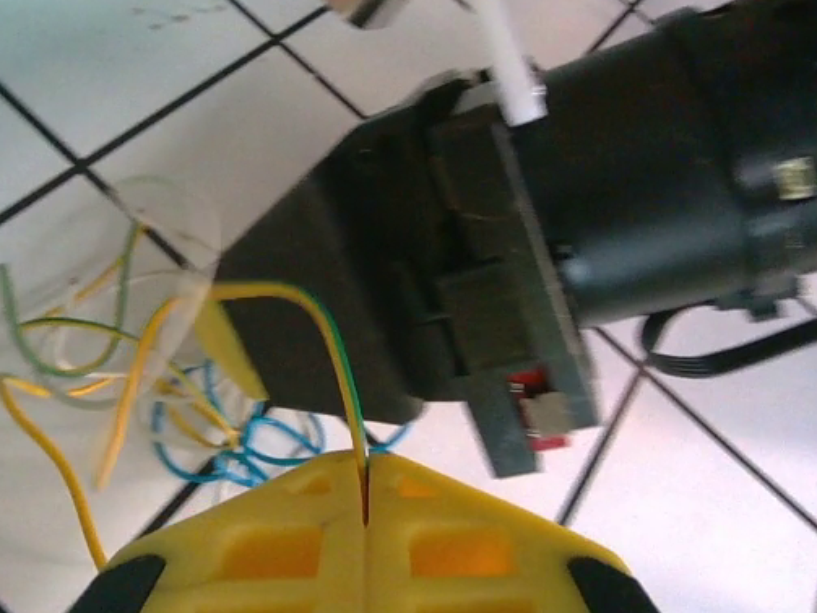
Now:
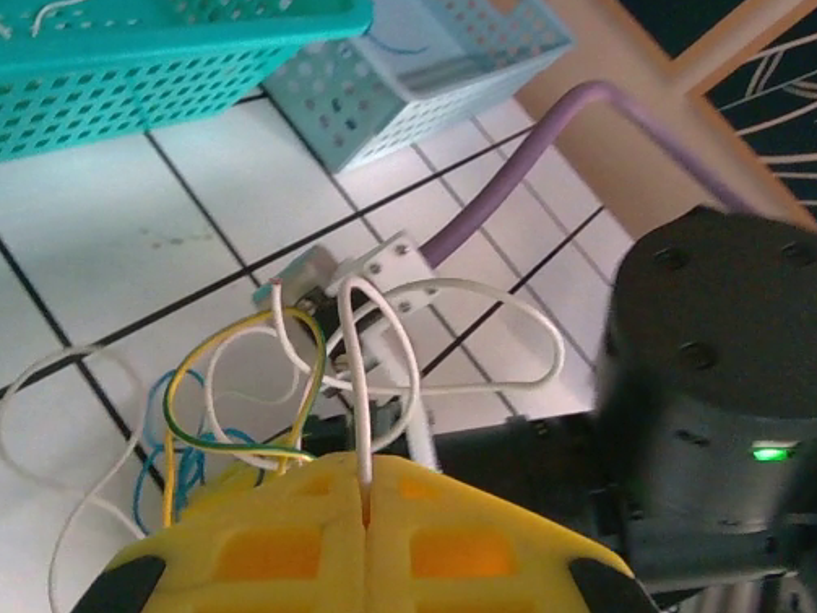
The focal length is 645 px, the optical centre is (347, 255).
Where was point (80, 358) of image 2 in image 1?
[86, 166]
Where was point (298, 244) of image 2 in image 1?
[335, 3]
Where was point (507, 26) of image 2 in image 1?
out of view
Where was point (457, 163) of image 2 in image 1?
out of view
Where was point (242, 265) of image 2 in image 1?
[270, 35]
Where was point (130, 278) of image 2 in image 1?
[131, 68]
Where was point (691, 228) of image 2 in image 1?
moved
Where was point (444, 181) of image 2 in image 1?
out of view
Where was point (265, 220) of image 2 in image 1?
out of view
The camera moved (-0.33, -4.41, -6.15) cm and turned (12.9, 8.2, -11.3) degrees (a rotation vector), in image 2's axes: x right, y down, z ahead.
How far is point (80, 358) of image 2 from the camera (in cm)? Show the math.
Match in image 1: (86, 166)
Lens distortion: small
Corrected for the turn = (86, 166) rotated by (-12.9, -8.2, 11.3) degrees = (-14, 248)
Disparity in y = 248 - 358 = -110 px
Pixels from centre = 248 - 255 = -7 px
Depth = (focal length * move down - pixels from centre * move ahead) / disparity = (645 * (-4.41) - (-7) * (-6.15)) / (-110) = (-2844.45 - 43.05) / (-110) = -2887.5 / (-110) = 26.2 cm
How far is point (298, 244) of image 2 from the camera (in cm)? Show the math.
Match in image 1: (335, 3)
Lens distortion: small
Corrected for the turn = (335, 3) rotated by (-12.9, -8.2, 11.3) degrees = (279, 151)
Disparity in y = 151 - 244 = -93 px
Pixels from centre = 151 - 255 = -104 px
Depth = (focal length * move down - pixels from centre * move ahead) / disparity = (645 * (-4.41) - (-104) * (-6.15)) / (-93) = (-2844.45 - 639.6) / (-93) = -3484.05 / (-93) = 37.5 cm
